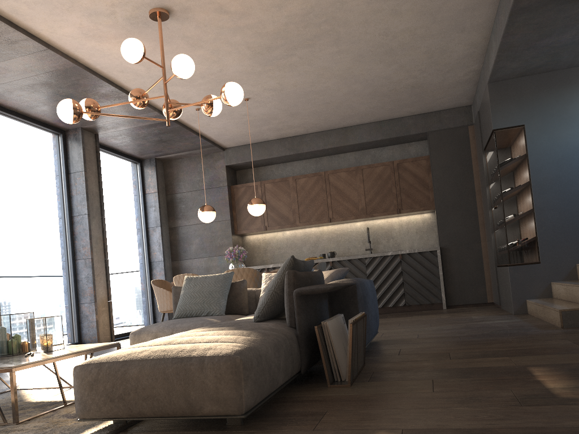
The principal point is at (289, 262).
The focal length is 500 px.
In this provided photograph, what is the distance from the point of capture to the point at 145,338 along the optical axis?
13.6 feet

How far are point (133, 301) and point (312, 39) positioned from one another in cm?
504

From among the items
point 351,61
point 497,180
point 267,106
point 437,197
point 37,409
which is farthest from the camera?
point 437,197

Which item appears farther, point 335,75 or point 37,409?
point 335,75

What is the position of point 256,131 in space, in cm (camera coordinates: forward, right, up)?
(793, -53, 208)

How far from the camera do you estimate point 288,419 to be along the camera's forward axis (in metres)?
2.25

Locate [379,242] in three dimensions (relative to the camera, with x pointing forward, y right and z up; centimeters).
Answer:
(842, 152, 35)

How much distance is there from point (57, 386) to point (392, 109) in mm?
5953

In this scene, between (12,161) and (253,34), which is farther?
(12,161)

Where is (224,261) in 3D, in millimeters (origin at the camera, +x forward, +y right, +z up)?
(8645, -1131, 14)

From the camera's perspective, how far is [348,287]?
372 centimetres

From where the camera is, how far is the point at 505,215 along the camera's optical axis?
5.85 meters

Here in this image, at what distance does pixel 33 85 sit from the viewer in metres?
5.40

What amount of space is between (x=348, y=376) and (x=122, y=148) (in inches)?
251

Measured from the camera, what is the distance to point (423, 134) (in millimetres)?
7872

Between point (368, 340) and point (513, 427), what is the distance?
2148mm

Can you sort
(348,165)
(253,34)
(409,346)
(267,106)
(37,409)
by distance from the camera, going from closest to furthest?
1. (37,409)
2. (409,346)
3. (253,34)
4. (267,106)
5. (348,165)

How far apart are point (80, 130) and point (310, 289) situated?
531 cm

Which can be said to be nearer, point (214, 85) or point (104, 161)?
point (214, 85)

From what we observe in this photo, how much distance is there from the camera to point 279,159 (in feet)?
28.2

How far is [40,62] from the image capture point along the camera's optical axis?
4.92 m

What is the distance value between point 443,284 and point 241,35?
4.64 m

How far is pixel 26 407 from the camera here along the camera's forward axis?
9.80 ft
